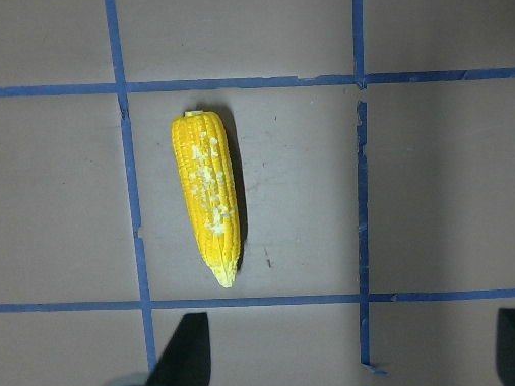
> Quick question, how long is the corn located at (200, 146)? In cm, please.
about 18.5 cm
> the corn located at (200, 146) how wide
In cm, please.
about 4.8 cm
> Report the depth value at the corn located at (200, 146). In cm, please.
about 44.6 cm
